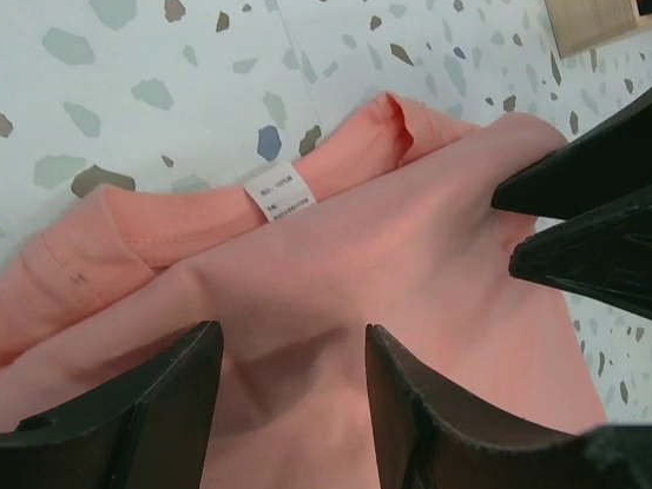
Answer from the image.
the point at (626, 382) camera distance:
38.8 cm
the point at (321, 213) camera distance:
17.6 cm
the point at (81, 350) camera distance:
12.5 cm
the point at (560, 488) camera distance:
3.9 cm
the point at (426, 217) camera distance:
19.6 cm
